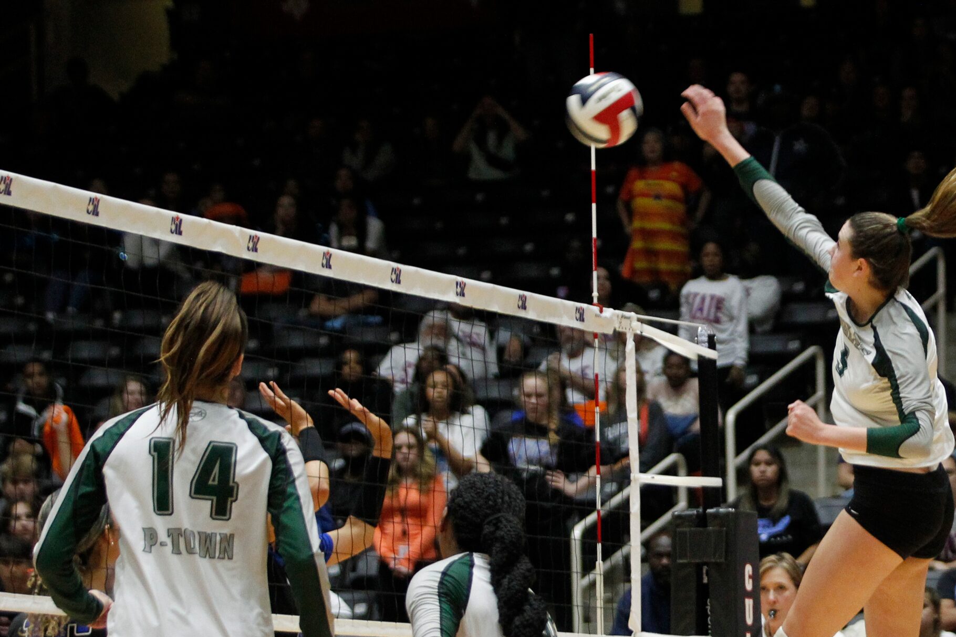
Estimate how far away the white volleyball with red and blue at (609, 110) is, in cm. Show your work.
Opposite edges: (566, 110), (643, 110)
Physical span ~ 27.0 cm
Apparent span = 643 - 566 = 77 px
Focal length ~ 3130 px
Distance from the camera = focal length * physical span / apparent span = 3130 * 27.0 / 77 = 1097.5 cm
